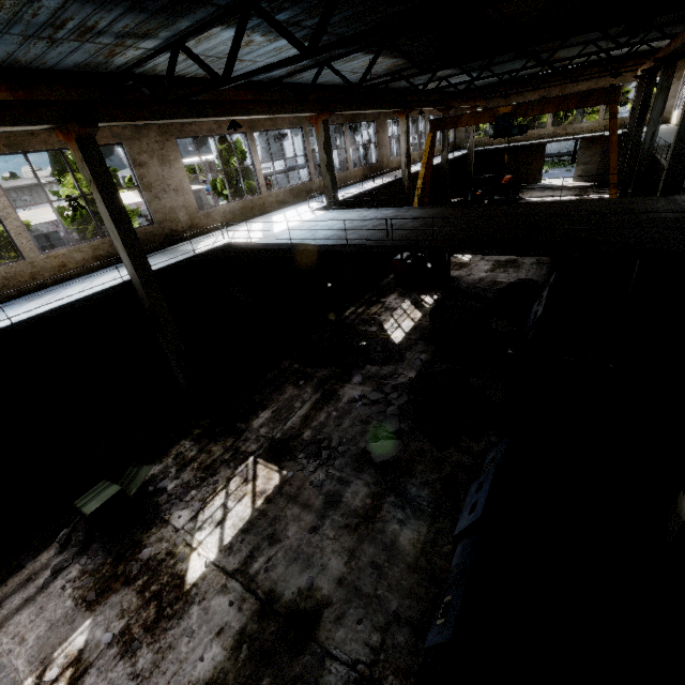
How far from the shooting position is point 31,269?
9.99m

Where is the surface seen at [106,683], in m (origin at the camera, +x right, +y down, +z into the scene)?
(-3.61, 5.21, 5.24)

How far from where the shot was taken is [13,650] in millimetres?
5801

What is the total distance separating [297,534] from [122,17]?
11659 millimetres

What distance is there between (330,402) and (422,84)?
26.5 meters

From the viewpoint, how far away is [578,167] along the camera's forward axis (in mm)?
33625

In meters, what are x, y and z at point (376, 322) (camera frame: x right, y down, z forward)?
(1.40, -0.82, 14.19)

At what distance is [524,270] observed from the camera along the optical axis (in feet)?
54.8

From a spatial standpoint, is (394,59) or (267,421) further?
(394,59)

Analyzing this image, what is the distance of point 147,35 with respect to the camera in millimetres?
8656

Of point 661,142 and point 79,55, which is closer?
point 79,55

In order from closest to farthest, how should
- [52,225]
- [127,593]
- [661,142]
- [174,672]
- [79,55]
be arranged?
[174,672] → [127,593] → [79,55] → [661,142] → [52,225]

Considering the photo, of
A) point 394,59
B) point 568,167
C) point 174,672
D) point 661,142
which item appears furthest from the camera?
point 568,167

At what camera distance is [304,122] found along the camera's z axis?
59.7 feet

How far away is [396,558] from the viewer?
6.20 meters

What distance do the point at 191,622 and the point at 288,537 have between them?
199 cm

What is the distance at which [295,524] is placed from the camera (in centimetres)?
702

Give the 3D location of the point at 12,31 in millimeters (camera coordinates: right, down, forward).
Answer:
(-6967, -6560, 7227)

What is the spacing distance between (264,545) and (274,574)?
2.02 feet

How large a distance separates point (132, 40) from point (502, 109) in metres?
18.1

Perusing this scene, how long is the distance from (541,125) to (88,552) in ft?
195

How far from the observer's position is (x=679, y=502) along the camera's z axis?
4.92m
